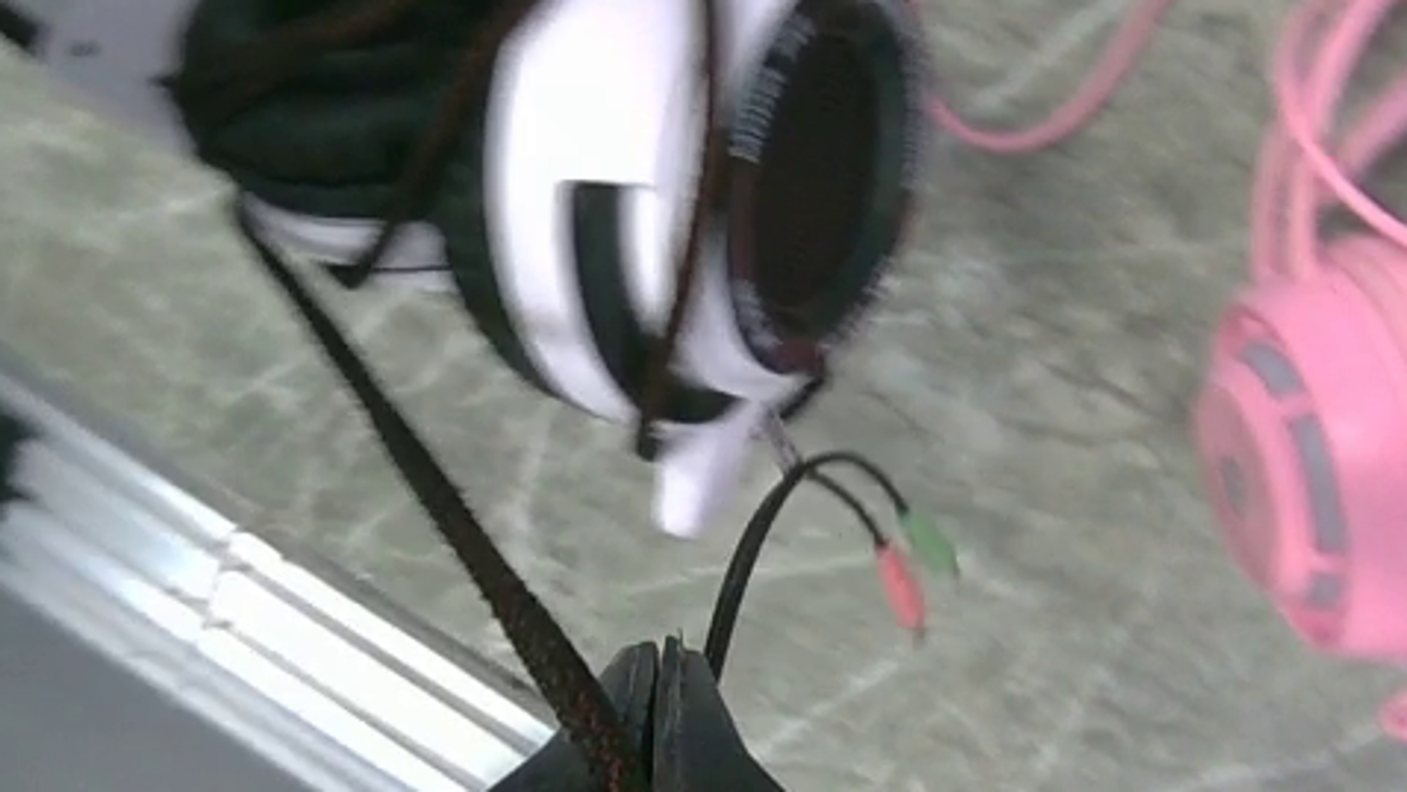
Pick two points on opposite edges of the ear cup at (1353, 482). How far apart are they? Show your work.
Real span ≈ 9.1 cm
Endpoints: (1318, 274), (1384, 657)
Span in pixels = √((1384 − 1318)² + (657 − 274)²) = 389 px
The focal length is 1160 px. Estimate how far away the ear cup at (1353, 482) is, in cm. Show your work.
Distance = focal length × real span ÷ span in pixels = 1160 × 9.1 ÷ 389 = 27.1 cm
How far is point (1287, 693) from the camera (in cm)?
36.6
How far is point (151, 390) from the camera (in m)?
0.456
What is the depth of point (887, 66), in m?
0.204
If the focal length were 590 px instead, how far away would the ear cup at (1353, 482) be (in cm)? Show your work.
Distance = focal length × real span ÷ span in pixels = 590 × 9.1 ÷ 389 = 13.8 cm
